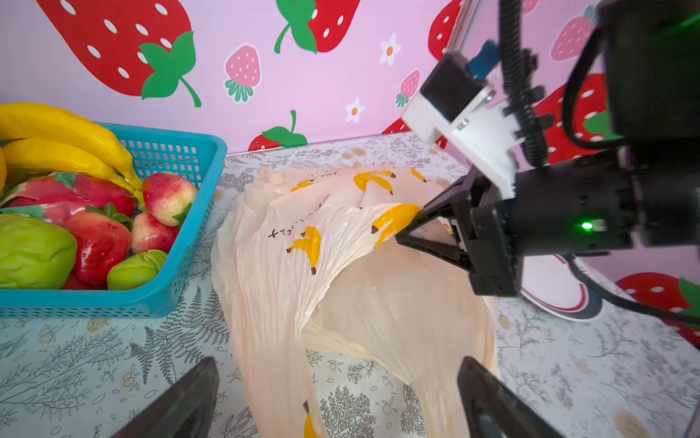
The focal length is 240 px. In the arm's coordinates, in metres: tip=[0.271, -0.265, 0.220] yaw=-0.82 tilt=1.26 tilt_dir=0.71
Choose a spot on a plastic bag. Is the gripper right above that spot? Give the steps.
Plastic bag: at (310, 219)
Where the gripper would land: below the image
Offset right in the image ≈ -0.017 m
Offset up in the image ≈ 0.132 m
Image right, in the arm's axes = (cos(yaw), sin(yaw)) = (cos(-0.82), sin(-0.82)) = (0.682, -0.731)
Image up, in the arm's axes = (-sin(yaw), cos(yaw)) = (0.731, 0.682)
Move = offset right * image right + offset up * image up = -0.017 * (0.682, -0.731) + 0.132 * (0.731, 0.682) = (0.085, 0.102) m
New position = tip + move = (0.271, -0.265) + (0.085, 0.102) = (0.356, -0.163) m
Distance to move = sqrt(0.085^2 + 0.102^2) = 0.133 m
Lined up (within 0.02 m)? 0.133 >= 0.02, so no
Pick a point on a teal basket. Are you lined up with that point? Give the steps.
Teal basket: at (186, 154)
Where the gripper would land: below the image
Offset right in the image ≈ -0.216 m
Offset up in the image ≈ 0.312 m
Image right, in the arm's axes = (cos(yaw), sin(yaw)) = (cos(-0.82), sin(-0.82)) = (0.682, -0.731)
Image up, in the arm's axes = (-sin(yaw), cos(yaw)) = (0.731, 0.682)
Move = offset right * image right + offset up * image up = -0.216 * (0.682, -0.731) + 0.312 * (0.731, 0.682) = (0.081, 0.371) m
New position = tip + move = (0.271, -0.265) + (0.081, 0.371) = (0.352, 0.106) m
Distance to move = sqrt(0.081^2 + 0.371^2) = 0.380 m
Lined up (within 0.02 m)? 0.380 >= 0.02, so no
